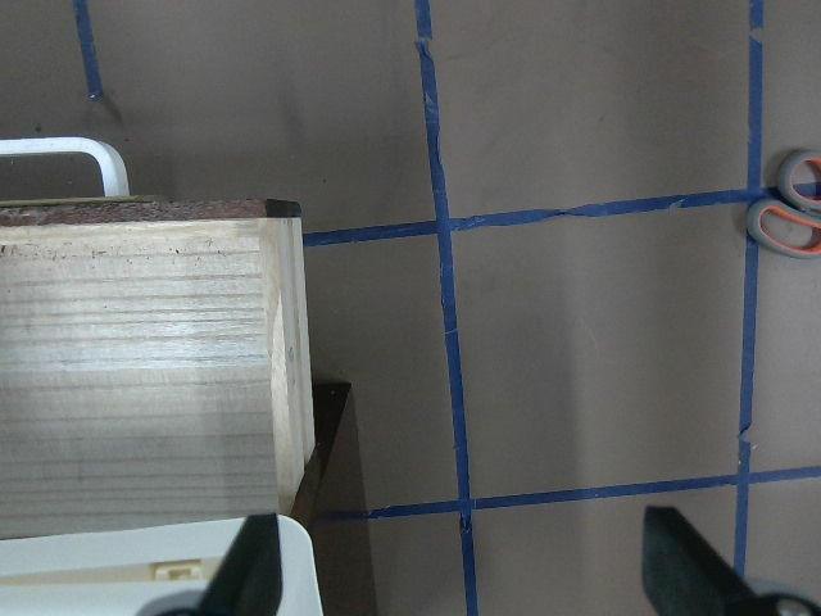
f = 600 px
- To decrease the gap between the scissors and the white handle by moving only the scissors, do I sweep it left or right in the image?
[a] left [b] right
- [a] left
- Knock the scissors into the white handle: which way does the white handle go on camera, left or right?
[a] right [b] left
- [b] left
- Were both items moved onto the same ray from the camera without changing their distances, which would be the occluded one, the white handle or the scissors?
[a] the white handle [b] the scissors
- [b] the scissors
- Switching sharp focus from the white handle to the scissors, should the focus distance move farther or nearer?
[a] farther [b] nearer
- [a] farther
